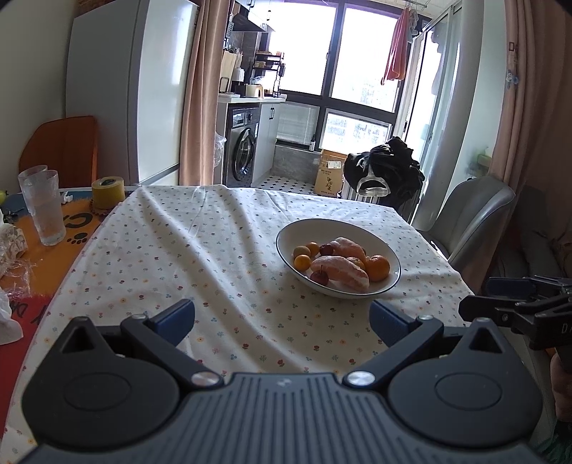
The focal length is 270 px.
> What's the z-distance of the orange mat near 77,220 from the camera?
Depth: 44.3 cm.
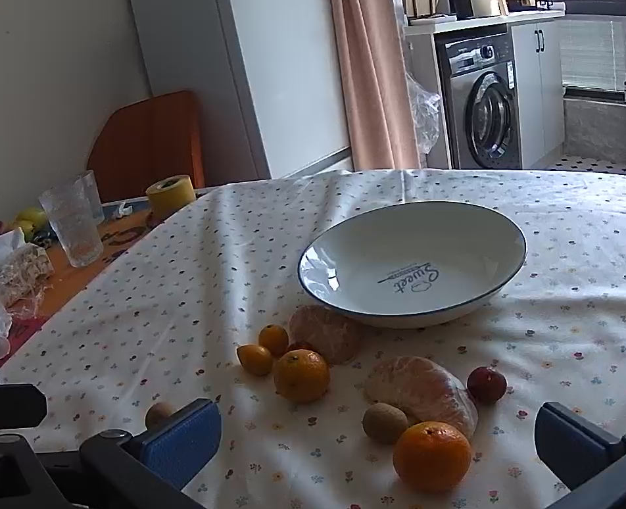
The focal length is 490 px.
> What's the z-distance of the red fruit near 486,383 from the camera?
Depth: 29.8 cm.
